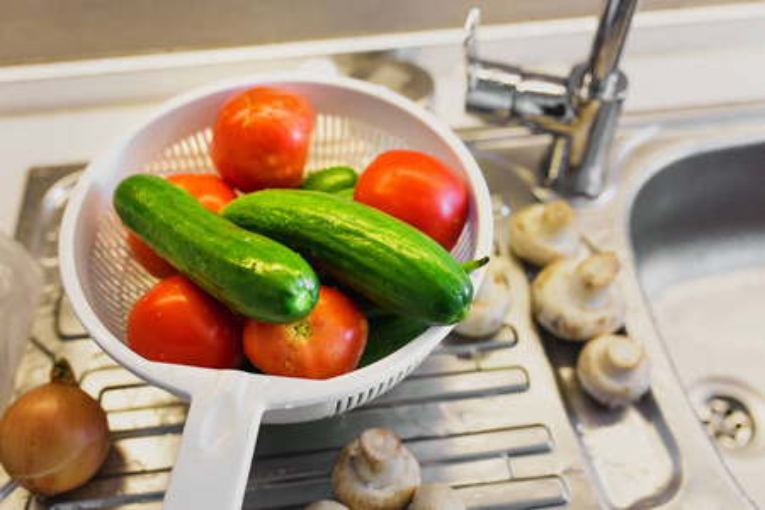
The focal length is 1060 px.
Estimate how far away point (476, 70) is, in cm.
71.2
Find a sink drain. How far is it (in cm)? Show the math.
Position in the image: (726, 422)
Edges: (706, 400), (747, 444)
Apparent size = sqrt((747 - 706)**2 + (444 - 400)**2) = 60 px
Actual size ~ 4.2 cm
Distance = focal length * actual size / apparent size = 1060 * 4.2 / 60 = 74.2 cm
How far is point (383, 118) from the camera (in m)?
0.70
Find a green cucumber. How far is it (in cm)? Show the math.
Position in the image: (362, 250)
Edges: (242, 196), (470, 301)
Apparent size = sqrt((470 - 242)**2 + (301 - 196)**2) = 251 px
Actual size ~ 13.5 cm
Distance = focal length * actual size / apparent size = 1060 * 13.5 / 251 = 57.0 cm
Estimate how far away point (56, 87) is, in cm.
80.8
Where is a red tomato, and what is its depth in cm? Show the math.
Position in the image: (311, 340)
Edges: (247, 356), (368, 325)
Apparent size = sqrt((368 - 247)**2 + (356 - 325)**2) = 125 px
Actual size ~ 6.7 cm
Distance = focal length * actual size / apparent size = 1060 * 6.7 / 125 = 56.8 cm
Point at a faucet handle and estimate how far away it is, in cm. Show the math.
Position in the image: (487, 77)
Edges: (468, 14), (502, 119)
Apparent size = sqrt((502 - 468)**2 + (119 - 14)**2) = 110 px
Actual size ~ 7.5 cm
Distance = focal length * actual size / apparent size = 1060 * 7.5 / 110 = 72.3 cm
